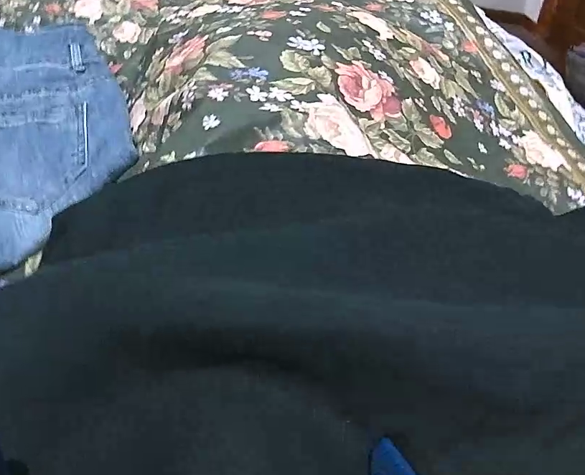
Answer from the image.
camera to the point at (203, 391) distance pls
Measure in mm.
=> 114
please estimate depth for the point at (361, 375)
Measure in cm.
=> 11.6
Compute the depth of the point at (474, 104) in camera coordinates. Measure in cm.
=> 40.9
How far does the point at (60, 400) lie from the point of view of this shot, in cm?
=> 10.9
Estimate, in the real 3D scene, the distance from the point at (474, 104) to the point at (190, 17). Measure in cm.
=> 30.7
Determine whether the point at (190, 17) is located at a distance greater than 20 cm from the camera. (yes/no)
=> Yes
